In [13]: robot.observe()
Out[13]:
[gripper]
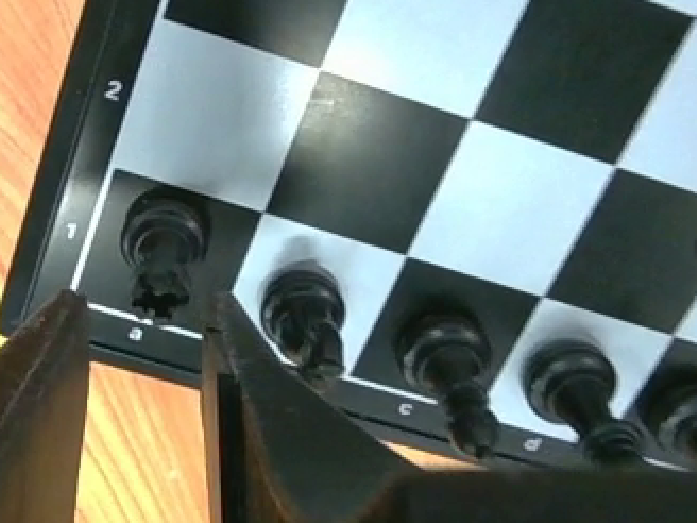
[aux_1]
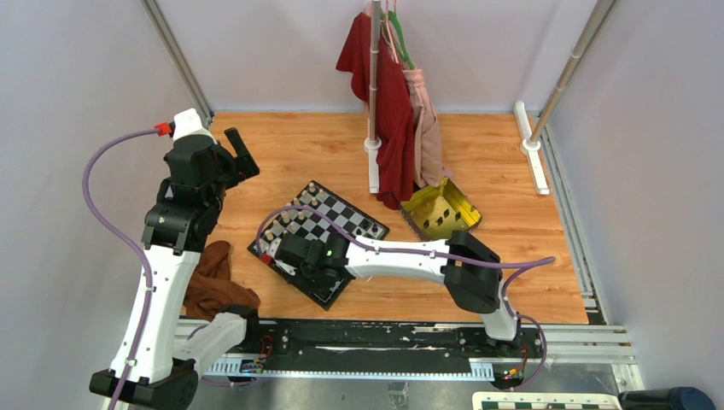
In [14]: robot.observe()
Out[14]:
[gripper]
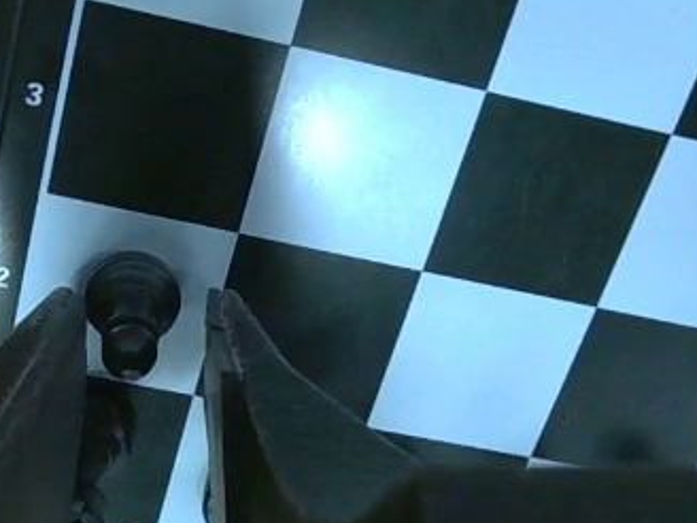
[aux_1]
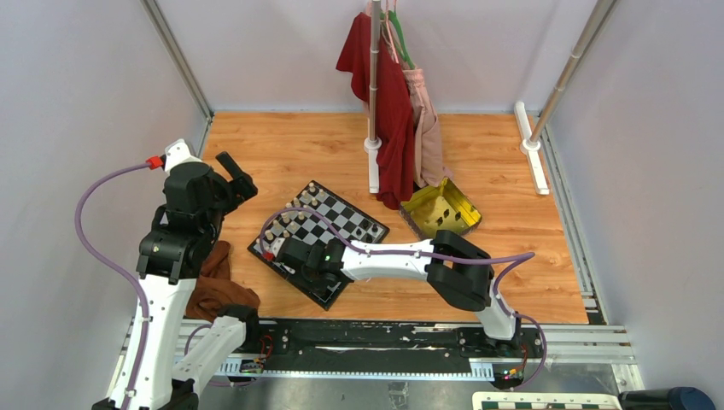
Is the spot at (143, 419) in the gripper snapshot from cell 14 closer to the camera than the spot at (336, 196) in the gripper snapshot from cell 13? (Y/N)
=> Y.
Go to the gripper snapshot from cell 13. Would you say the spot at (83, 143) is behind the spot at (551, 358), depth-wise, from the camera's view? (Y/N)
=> N.
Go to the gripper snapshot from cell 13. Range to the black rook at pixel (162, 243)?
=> 183 millimetres.
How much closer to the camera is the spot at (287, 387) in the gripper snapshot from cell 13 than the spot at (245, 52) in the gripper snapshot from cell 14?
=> 35 millimetres.
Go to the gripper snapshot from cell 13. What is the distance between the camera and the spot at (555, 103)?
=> 184 millimetres.
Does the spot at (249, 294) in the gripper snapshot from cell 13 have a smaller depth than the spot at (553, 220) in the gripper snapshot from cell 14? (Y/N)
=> N.
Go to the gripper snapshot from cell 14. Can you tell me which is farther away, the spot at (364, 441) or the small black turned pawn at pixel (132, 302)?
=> The small black turned pawn at pixel (132, 302).
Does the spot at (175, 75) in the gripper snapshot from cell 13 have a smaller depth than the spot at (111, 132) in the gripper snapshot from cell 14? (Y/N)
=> N.
